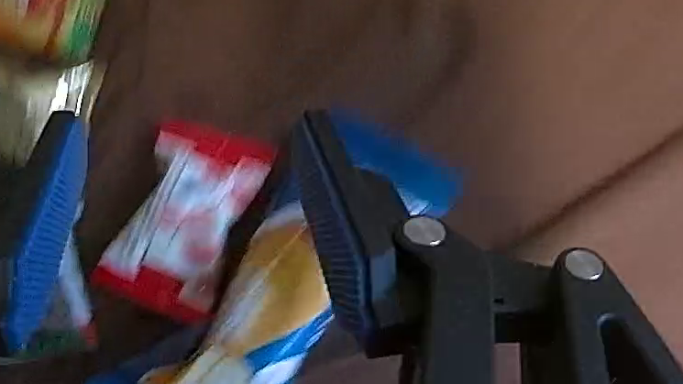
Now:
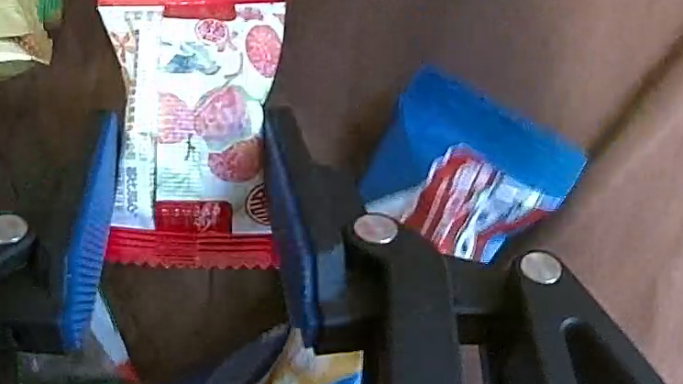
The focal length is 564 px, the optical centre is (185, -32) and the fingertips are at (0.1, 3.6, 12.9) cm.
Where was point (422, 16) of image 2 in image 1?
[413, 97]
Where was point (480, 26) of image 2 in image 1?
[460, 116]
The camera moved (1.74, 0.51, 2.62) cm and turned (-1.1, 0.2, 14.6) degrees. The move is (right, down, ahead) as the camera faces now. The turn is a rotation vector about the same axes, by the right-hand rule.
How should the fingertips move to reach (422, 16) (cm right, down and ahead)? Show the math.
In image 1: (413, 97)
Lens distortion: too large to triangulate
Estimated depth: about 17.1 cm
Right of the camera: about 7.7 cm
Down from the camera: about 1.5 cm
Offset = (right, down, depth) - fingertips = (7.7, 1.5, 17.1) - (0.1, 3.6, 12.9) = (7.6, -2.1, 4.2) cm
Is that point where the fingertips would close? no
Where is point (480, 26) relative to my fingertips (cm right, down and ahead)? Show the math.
In image 1: (460, 116)
Lens distortion: too large to triangulate
Estimated depth: about 16.2 cm
Right of the camera: about 9.5 cm
Down from the camera: about 1.8 cm
Offset = (right, down, depth) - fingertips = (9.5, 1.8, 16.2) - (0.1, 3.6, 12.9) = (9.4, -1.8, 3.3) cm
Is that point where the fingertips would close? no
